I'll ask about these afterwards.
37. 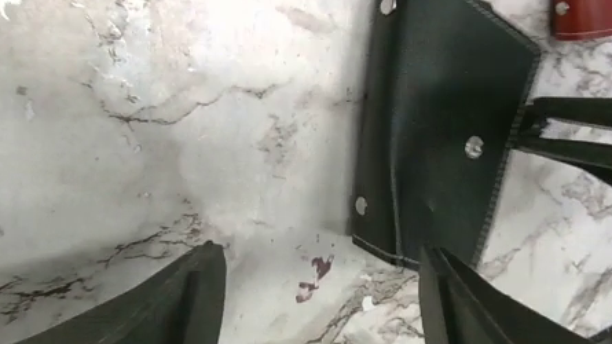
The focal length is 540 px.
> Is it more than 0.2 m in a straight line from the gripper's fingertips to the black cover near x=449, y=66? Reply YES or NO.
NO
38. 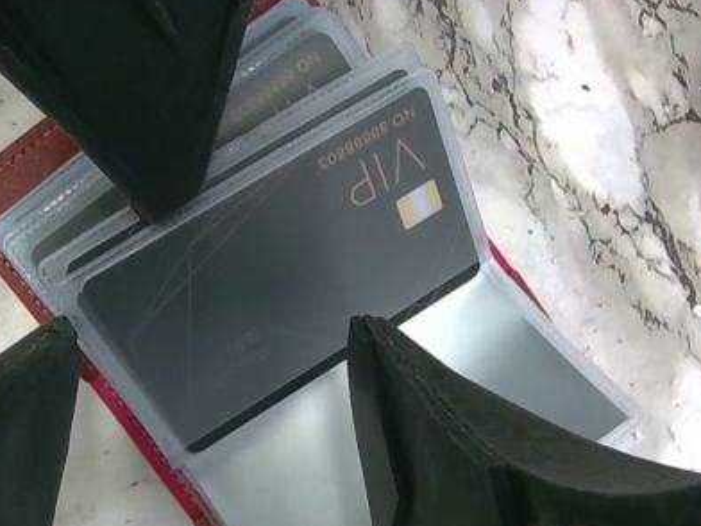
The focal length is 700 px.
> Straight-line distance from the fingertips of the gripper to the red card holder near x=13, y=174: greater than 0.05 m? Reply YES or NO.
YES
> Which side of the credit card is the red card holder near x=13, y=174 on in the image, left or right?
Left
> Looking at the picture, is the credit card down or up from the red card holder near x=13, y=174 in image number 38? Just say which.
Down
